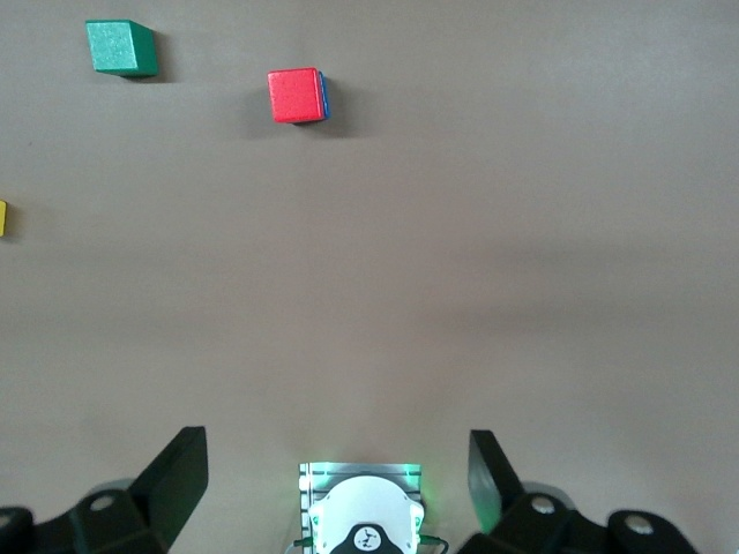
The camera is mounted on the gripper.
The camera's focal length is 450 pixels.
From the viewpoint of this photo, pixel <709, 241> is 0.602 m away.
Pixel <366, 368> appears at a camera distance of 0.658 m.
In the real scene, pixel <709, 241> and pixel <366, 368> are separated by 0.505 m, point to point.
